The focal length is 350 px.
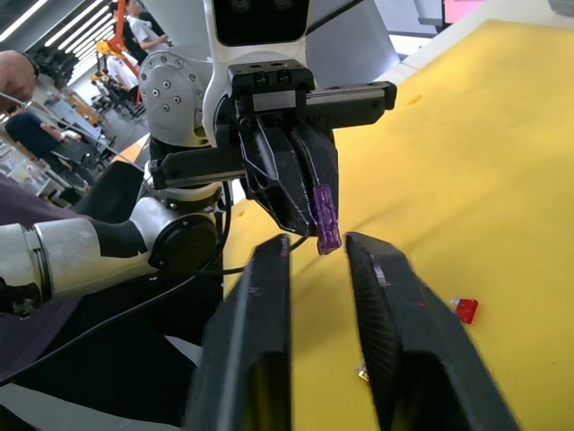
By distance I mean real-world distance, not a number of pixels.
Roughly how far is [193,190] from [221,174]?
0.153 meters

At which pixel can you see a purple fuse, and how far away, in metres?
(326, 219), 0.099 metres

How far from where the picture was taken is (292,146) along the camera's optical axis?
5.21 inches

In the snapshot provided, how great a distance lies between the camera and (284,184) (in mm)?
115

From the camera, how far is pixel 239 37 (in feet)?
0.542

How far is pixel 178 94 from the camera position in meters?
0.241

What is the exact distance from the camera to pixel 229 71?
0.536ft

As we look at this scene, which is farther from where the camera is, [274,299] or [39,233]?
[39,233]

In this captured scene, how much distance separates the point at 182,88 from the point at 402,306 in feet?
0.730

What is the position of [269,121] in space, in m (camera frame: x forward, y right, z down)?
(0.155, -0.008, -0.041)

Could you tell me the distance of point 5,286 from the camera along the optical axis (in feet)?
0.840

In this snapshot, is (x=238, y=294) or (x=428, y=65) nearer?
(x=238, y=294)

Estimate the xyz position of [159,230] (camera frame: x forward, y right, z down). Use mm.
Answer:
(315, -116, 14)

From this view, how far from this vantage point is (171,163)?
0.167m

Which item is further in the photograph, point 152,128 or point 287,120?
point 152,128

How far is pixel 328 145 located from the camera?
135 millimetres

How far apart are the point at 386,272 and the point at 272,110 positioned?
109 mm

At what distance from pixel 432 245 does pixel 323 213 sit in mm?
249
